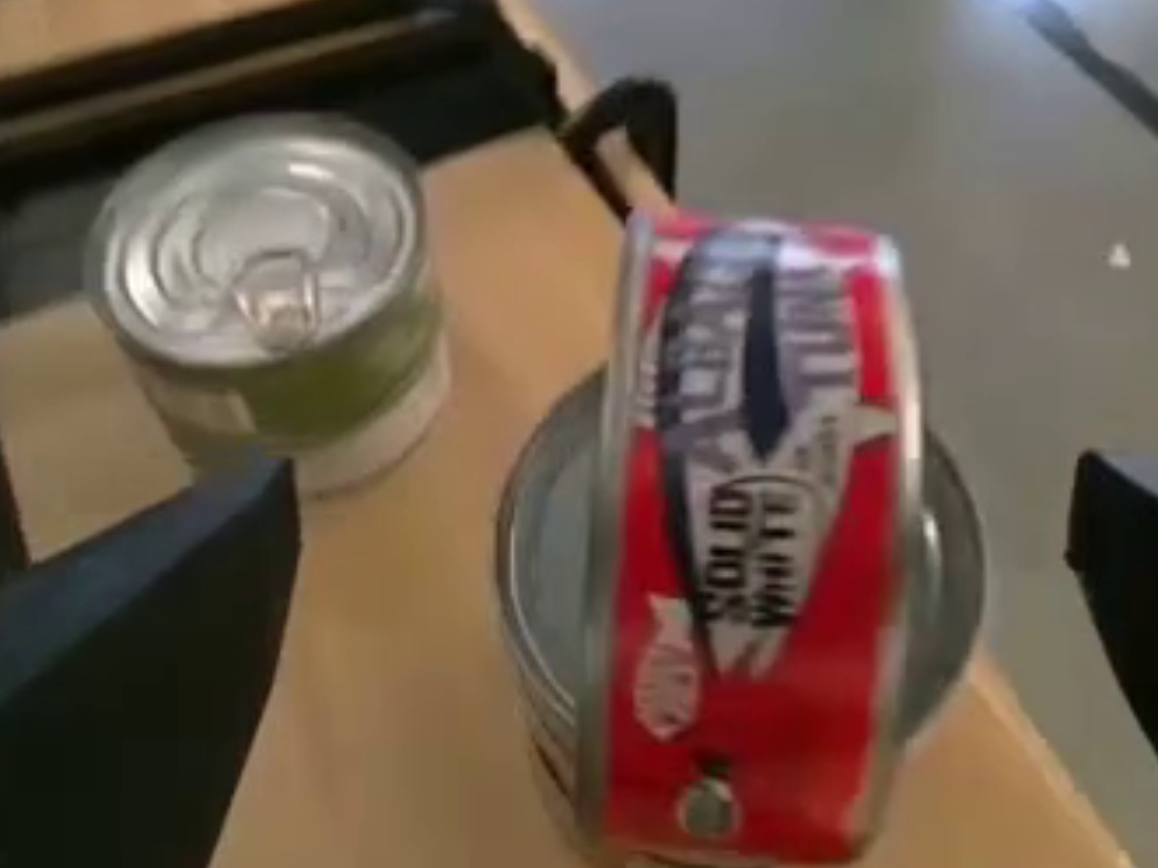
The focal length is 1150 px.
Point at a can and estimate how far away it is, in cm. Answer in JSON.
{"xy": [264, 288], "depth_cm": 28.1}
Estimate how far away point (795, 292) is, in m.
0.133
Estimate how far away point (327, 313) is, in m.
0.276
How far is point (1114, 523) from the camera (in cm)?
9.9
